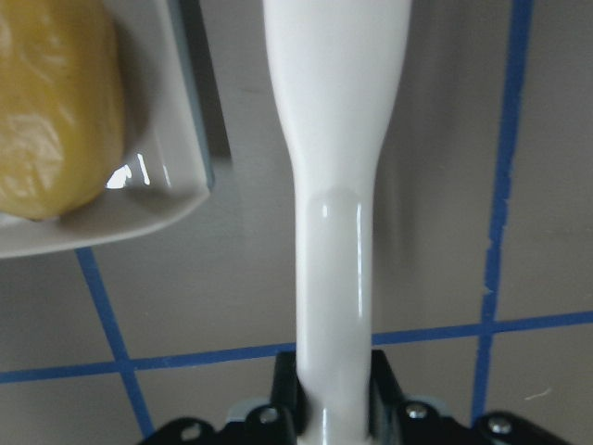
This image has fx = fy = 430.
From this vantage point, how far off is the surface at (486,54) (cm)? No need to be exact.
Approximately 21 centimetres.
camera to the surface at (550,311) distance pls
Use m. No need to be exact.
The depth is 0.27 metres.
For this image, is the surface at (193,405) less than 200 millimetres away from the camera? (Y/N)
N.
